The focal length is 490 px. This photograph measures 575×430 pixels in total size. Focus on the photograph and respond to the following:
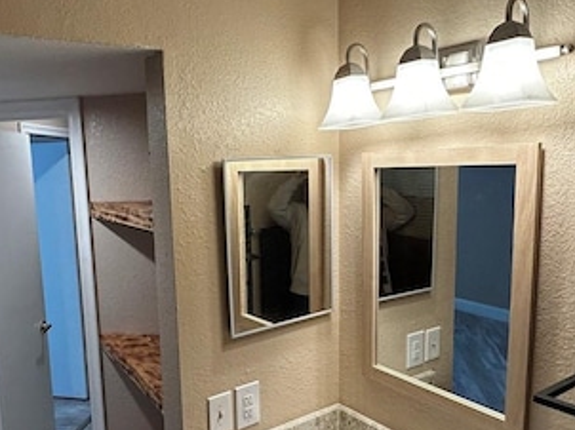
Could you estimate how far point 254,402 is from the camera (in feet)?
4.79

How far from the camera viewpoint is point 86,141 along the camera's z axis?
1.90 meters

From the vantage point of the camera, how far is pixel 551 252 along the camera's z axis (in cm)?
117

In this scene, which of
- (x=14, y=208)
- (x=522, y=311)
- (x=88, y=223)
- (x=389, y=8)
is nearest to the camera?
(x=522, y=311)

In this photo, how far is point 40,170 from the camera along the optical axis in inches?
134

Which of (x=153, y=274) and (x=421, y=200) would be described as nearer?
(x=421, y=200)

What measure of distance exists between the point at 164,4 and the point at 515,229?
3.24 ft

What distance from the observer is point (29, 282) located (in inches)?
94.9

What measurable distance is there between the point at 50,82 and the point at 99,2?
53 centimetres

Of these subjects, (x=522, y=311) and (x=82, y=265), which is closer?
(x=522, y=311)

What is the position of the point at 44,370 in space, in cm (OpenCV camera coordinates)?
(-138, 88, 254)

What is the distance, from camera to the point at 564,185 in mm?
1143

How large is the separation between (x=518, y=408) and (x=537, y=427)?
0.06 metres

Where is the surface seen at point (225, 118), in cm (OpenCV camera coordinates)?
(-18, -26, 134)

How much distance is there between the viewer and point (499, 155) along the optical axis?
1.22 meters

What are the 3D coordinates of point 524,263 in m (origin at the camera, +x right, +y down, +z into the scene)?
(0.52, 0.12, 1.19)

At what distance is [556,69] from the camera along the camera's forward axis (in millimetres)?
1139

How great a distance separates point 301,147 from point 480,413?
870 mm

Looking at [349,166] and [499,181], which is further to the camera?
[349,166]

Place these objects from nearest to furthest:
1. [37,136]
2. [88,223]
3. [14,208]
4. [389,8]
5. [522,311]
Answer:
[522,311] → [389,8] → [88,223] → [14,208] → [37,136]

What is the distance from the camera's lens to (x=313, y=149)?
1.55 m

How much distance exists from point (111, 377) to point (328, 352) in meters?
0.98

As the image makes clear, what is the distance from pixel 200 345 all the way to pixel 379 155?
2.46ft
